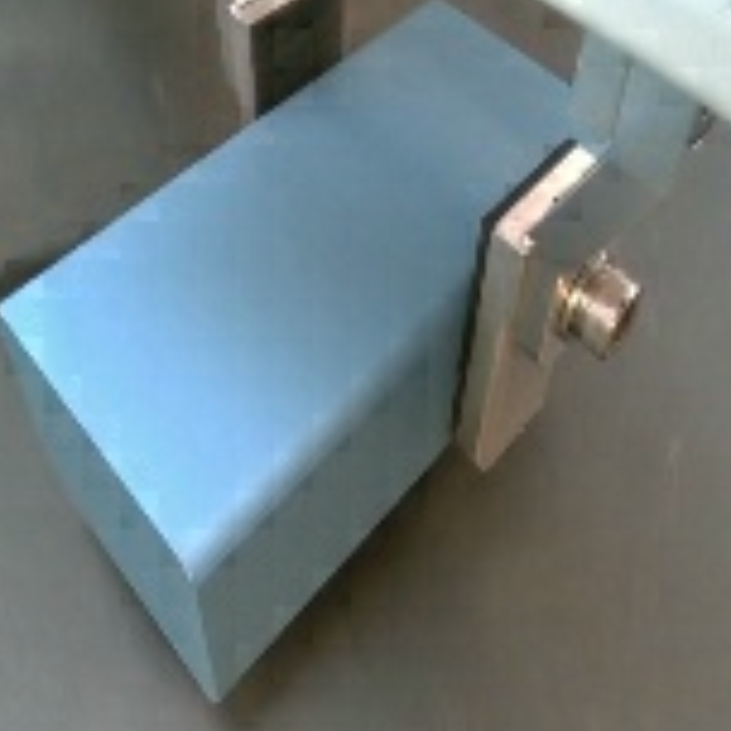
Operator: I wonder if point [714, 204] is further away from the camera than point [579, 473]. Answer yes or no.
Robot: yes
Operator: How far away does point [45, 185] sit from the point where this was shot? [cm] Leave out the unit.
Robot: 17.8
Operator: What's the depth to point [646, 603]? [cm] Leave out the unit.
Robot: 14.2
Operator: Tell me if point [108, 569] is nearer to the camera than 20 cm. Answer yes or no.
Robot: yes
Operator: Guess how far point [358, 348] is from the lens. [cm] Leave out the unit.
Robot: 11.9
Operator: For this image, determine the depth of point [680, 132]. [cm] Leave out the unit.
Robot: 10.2
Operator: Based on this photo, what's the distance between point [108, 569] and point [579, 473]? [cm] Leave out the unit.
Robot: 9.7
